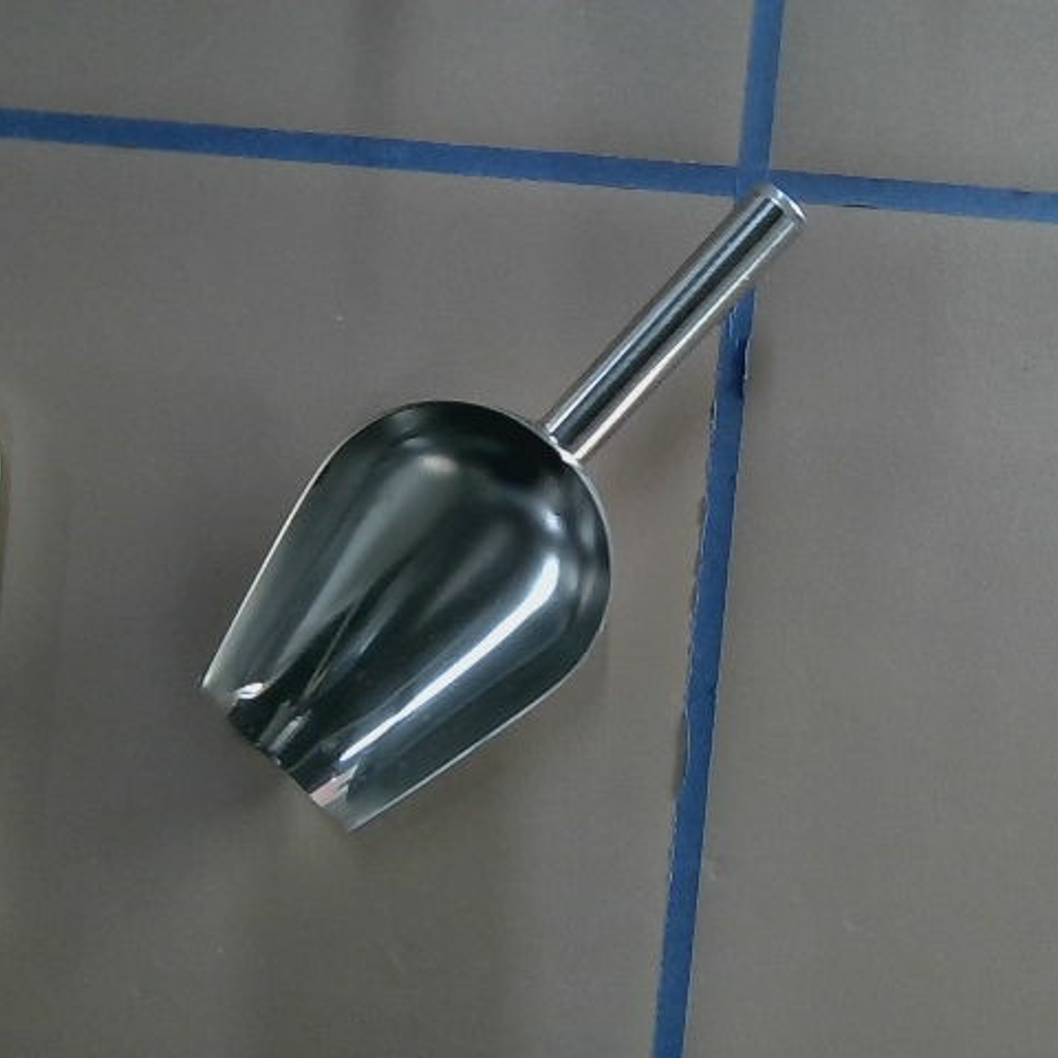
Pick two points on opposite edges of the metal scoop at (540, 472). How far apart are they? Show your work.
True size ≈ 23.6 cm
Edge pixels: (262, 751), (801, 212)
Size in the image = sqrt((801 - 262)^2 + (751 - 212)^2) = 762 px
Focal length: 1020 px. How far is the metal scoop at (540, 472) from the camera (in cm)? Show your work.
Depth = focal length * true size / size in the image = 1020 * 23.6 / 762 = 31.6 cm
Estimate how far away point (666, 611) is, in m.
0.34
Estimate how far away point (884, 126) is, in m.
0.34
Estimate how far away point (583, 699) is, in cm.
34.1
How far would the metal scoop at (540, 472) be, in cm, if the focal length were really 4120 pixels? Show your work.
Depth = focal length * true size / size in the image = 4120 * 23.6 / 762 = 127.6 cm
